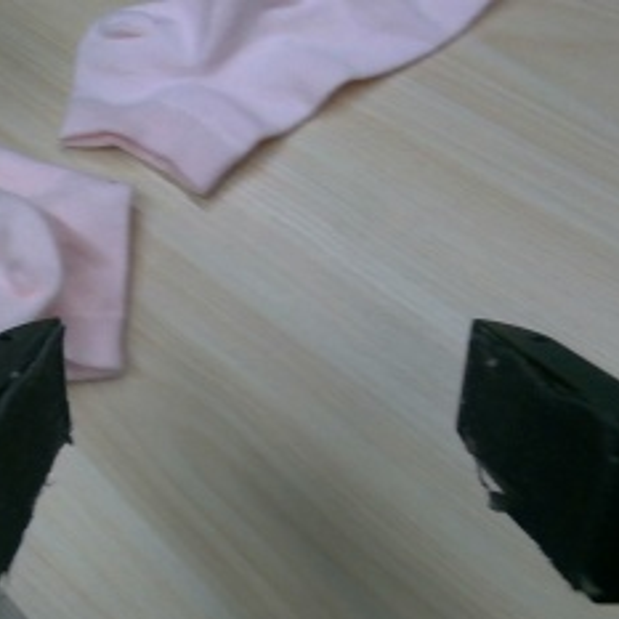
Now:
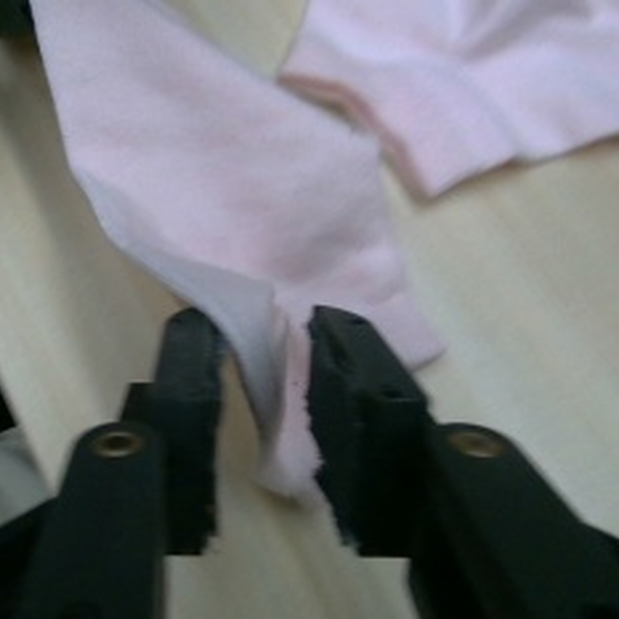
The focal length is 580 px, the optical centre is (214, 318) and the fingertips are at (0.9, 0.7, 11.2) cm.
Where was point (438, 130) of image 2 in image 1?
[196, 137]
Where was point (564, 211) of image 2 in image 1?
[328, 158]
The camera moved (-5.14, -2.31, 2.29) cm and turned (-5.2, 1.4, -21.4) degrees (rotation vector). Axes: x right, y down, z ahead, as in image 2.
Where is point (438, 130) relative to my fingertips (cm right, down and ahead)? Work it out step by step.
Match in image 1: (196, 137)
Lens distortion: small
Without the rotation = (196, 137) rotated by (5.2, -1.4, 21.4) degrees = (261, 82)
Parallax in x = 261 − 438 = -177 px
Pixels from centre = 261 − 214 = 47 px
Depth = (focal length × move right − pixels from centre × move ahead) ÷ parallax = (580 × (-5.14) − 47 × 2.29) ÷ (-177) = (-2981.2 − 107.63) ÷ (-177) = -3088.83 ÷ (-177) = 17.5 cm
Right of the camera = (x − centre x) × depth ÷ focal length = (438 − 214) × 17.5 ÷ 580 = 6.8 cm
Down from the camera = (y − centre y) × depth ÷ focal length = (130 − 318) × 17.5 ÷ 580 = -5.7 cm
Offset = (right, down, depth) − fingertips = (6.8, -5.7, 17.5) − (0.9, 0.7, 11.2) = (5.9, -6.4, 6.3) cm
Is that point where the fingertips would close? no
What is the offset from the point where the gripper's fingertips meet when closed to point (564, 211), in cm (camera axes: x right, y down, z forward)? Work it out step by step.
Match in image 1: (328, 158)
Lens distortion: small
Without the rotation = (328, 158) rotated by (5.2, -1.4, 21.4) degrees = (378, 154)
Parallax in x = 378 − 564 = -186 px
Pixels from centre = 378 − 214 = 164 px
Depth = (focal length × move right − pixels from centre × move ahead) ÷ parallax = (580 × (-5.14) − 164 × 2.29) ÷ (-186) = (-2981.2 − 375.56) ÷ (-186) = -3356.76 ÷ (-186) = 18.0 cm
Right of the camera = (x − centre x) × depth ÷ focal length = (564 − 214) × 18.0 ÷ 580 = 10.9 cm
Down from the camera = (y − centre y) × depth ÷ focal length = (211 − 318) × 18.0 ÷ 580 = -3.3 cm
Offset = (right, down, depth) − fingertips = (10.9, -3.3, 18.0) − (0.9, 0.7, 11.2) = (10.0, -4.0, 6.8) cm
Is that point where the fingertips would close? no
